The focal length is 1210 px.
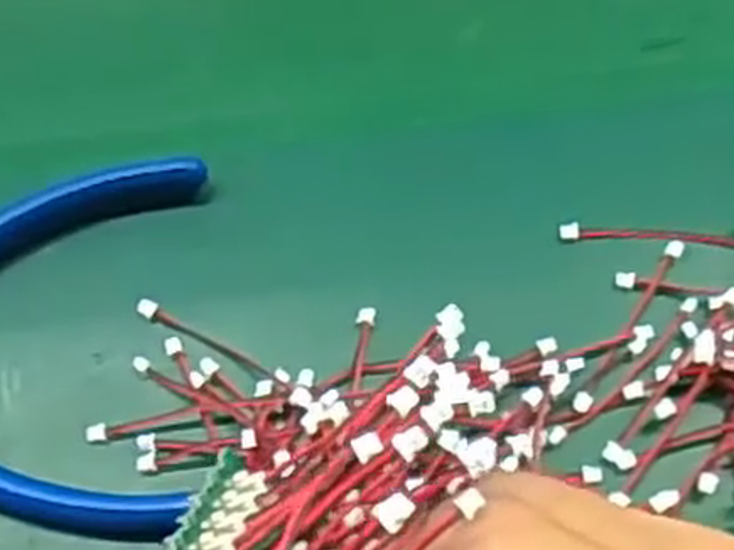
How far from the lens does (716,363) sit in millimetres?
312

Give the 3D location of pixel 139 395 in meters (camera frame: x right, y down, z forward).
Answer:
(-0.060, 0.032, 0.317)

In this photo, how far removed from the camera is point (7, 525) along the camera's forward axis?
30.2cm

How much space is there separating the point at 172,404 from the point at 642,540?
14.3 cm

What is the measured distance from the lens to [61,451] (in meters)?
0.310

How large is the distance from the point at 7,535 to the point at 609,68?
2.934ft

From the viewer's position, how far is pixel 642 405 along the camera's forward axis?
0.312m

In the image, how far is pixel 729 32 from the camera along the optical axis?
1.057 meters

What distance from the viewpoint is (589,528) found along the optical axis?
219 millimetres

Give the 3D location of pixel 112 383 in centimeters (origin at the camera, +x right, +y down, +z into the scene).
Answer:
(-6.7, 2.9, 31.8)

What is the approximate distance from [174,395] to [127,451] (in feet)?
0.062

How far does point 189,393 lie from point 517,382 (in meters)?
0.086

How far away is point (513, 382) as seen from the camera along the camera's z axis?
315 mm

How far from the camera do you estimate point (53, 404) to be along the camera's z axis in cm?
31.7

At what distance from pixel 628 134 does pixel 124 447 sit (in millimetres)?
837

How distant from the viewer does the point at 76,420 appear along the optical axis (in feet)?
1.031

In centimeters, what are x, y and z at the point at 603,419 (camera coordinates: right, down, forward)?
(6.1, 3.8, 31.3)
